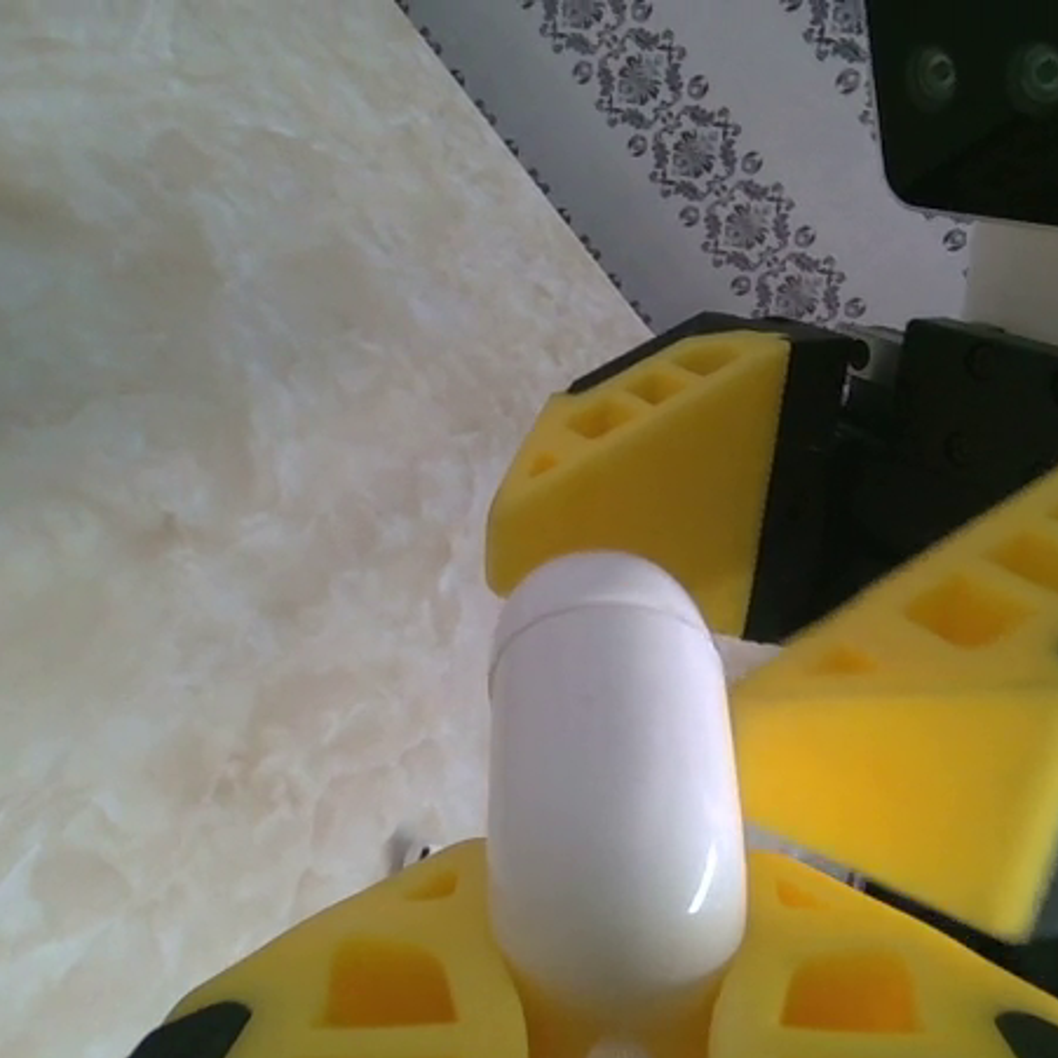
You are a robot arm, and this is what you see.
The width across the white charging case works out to 1.9 cm.
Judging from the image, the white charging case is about 3.9 cm long.
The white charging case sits 6.8 cm from the camera.
